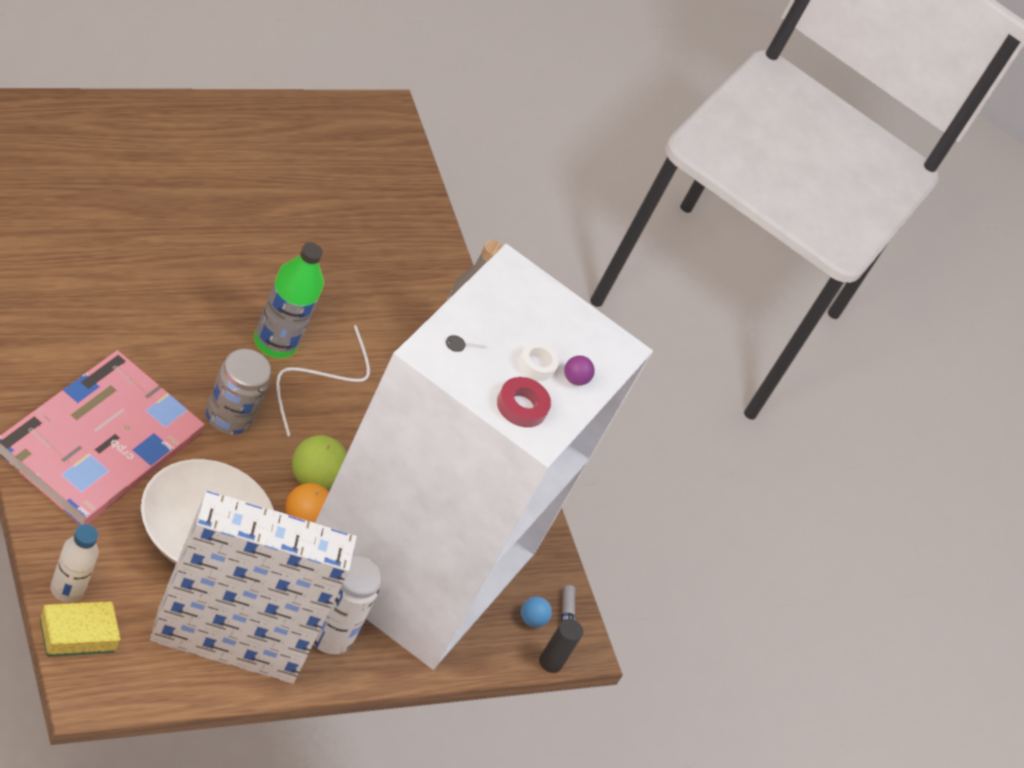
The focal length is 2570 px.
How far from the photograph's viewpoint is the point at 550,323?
332.2cm

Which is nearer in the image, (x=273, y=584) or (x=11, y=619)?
(x=273, y=584)

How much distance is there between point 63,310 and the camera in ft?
12.135

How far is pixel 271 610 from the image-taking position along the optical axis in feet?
10.881

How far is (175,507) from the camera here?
139.35 inches

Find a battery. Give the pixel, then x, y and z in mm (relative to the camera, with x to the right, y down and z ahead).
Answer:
(568,602), at (80, 310, 3646)

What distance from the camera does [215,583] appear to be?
3.288 m

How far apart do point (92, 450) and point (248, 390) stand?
23.0cm

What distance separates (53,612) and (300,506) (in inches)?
15.40

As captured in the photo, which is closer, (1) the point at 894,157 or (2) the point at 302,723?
(2) the point at 302,723

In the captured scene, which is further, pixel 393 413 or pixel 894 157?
pixel 894 157

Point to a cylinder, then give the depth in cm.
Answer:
[561,645], 353.2 cm

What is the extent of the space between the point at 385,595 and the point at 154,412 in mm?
430

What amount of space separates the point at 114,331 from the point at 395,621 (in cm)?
60.9

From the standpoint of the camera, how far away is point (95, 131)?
154.82 inches

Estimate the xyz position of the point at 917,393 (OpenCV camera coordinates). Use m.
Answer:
(0.832, 0.019, 5.269)

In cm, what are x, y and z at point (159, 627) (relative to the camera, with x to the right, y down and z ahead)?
(-46.3, 32.0, 337.7)

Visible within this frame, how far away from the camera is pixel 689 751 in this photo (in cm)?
452.9

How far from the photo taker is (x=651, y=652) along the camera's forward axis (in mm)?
4637
